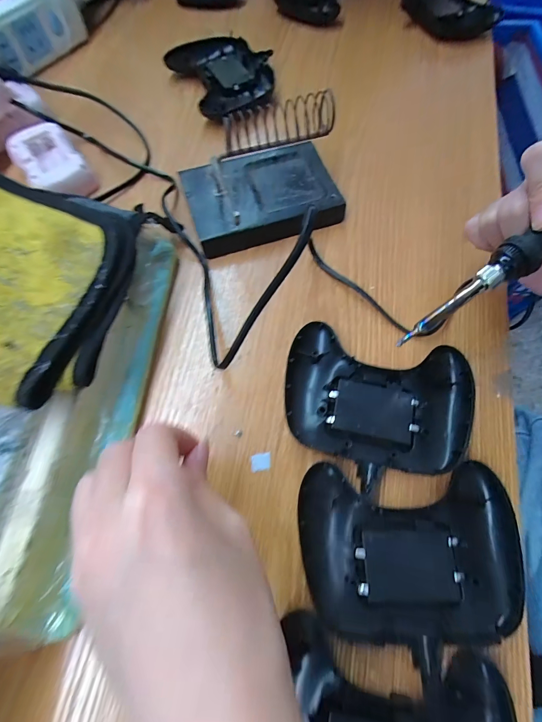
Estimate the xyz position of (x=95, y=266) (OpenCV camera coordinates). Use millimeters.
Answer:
(-113, -61, 217)

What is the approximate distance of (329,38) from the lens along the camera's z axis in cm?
41.9

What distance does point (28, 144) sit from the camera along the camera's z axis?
0.312 meters

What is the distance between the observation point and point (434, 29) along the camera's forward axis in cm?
39.3

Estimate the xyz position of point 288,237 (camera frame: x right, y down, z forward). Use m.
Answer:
(0.015, -0.107, 0.293)

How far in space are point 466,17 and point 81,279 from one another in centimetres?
54.6

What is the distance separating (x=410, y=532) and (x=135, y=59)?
61.1 cm

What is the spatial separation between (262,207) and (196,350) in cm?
13.4

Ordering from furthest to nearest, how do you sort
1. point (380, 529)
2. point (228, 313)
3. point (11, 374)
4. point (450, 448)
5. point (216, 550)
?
point (228, 313) > point (450, 448) > point (380, 529) > point (11, 374) > point (216, 550)

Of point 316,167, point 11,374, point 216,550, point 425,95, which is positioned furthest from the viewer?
point 425,95

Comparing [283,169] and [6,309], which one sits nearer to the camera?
[6,309]

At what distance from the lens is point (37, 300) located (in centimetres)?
20.6

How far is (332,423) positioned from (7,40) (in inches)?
19.76

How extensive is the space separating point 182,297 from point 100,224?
0.248 ft

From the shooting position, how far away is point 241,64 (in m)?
0.362

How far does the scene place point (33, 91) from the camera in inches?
13.24

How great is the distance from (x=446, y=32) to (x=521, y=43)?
3.429ft

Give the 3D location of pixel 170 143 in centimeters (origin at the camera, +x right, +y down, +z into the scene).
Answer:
(-10.4, -22.6, 35.0)

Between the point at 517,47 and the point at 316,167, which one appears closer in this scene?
the point at 316,167

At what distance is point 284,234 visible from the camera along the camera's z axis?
0.291 metres

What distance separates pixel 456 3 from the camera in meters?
0.414

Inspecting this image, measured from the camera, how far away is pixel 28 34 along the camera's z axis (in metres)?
0.354

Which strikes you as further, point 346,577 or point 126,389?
point 126,389
